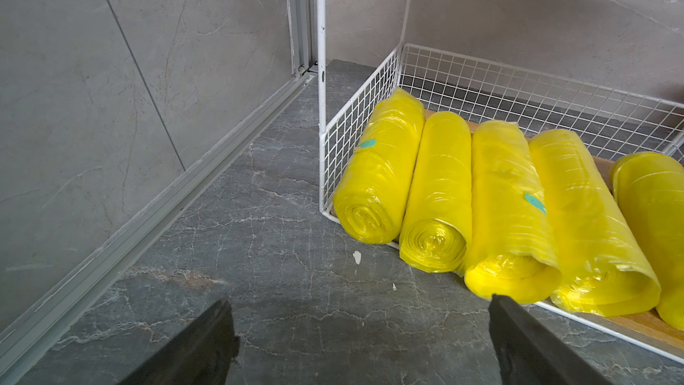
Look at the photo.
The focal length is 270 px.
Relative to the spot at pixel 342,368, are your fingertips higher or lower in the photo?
higher
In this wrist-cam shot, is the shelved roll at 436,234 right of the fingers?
yep
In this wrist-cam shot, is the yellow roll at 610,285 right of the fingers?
yep
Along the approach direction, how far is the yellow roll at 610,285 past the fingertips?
about 0.053m
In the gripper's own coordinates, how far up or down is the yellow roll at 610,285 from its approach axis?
down by 0.048m
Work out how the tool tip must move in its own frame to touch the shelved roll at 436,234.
right by 0.047m; down by 0.026m; forward by 0.071m
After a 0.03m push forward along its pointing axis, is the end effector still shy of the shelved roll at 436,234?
yep
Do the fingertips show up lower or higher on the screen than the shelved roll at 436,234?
lower
